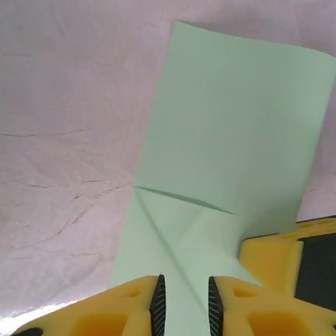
Operator: For point column 13, row 44 and point column 286, row 224, which is farther from the camera? Answer in a sentence.
Robot: Of point column 13, row 44 and point column 286, row 224, the camera is farther from point column 286, row 224.
Operator: camera-to-point column 284, row 191 minus camera-to-point column 319, row 260? I need it in inches. Answer in a sentence.
Robot: Relative to point column 319, row 260, point column 284, row 191 is further back by 1.6 inches.
Operator: What is the Euclidean distance between point column 319, row 260 and the paper at column 238, row 119? I need it in inches. Answer in a sentence.
Robot: The actual distance between point column 319, row 260 and the paper at column 238, row 119 is close to 4.0 inches.
Operator: In three-dimensional space, how far apart are point column 286, row 224 and point column 42, row 116? I need it in inches. Answer in a sentence.
Robot: The Euclidean distance from point column 286, row 224 to point column 42, row 116 measures 5.9 inches.
Operator: For this image, is the camera closer to the paper at column 238, row 119 or not, when compared with point column 42, row 116? (Y/N)
Robot: N
